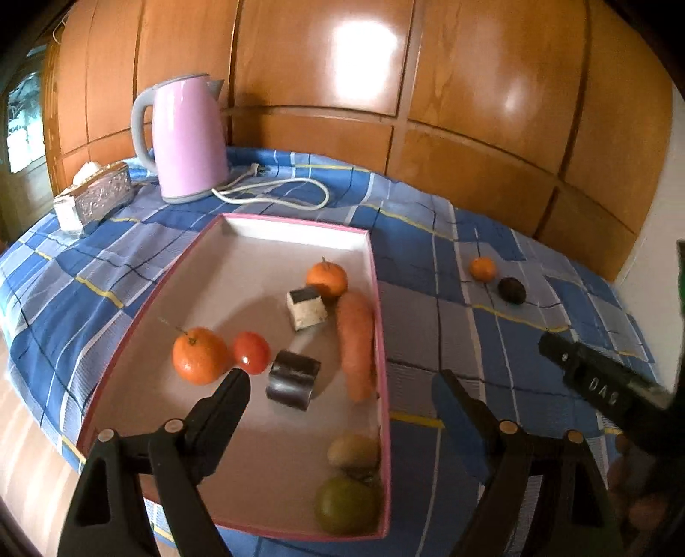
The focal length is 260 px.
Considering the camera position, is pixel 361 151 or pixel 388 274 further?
pixel 361 151

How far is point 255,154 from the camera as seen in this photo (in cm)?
49.3

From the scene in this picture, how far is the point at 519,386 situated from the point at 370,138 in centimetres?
49.6

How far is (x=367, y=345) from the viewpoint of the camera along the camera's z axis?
0.184 metres

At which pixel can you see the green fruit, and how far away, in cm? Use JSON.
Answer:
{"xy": [347, 506], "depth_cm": 9.8}

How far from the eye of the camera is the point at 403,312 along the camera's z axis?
251 millimetres

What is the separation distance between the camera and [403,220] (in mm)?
390

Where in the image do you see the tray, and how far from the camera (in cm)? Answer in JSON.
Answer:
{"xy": [377, 343], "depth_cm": 18.2}

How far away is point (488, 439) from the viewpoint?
0.204ft

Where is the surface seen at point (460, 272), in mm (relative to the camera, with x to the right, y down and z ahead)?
(163, -36, 328)

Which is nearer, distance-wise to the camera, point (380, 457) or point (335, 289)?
point (380, 457)

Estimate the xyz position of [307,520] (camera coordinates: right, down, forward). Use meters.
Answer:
(-0.018, 0.124, 0.108)

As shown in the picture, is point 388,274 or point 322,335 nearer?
point 322,335

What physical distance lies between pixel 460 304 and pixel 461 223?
20.6 centimetres

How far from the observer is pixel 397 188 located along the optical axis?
18.53 inches

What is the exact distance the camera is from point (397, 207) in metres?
0.399

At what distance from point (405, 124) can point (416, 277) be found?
35.0 cm

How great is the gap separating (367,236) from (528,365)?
0.229m

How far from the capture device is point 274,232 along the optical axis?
0.304 meters
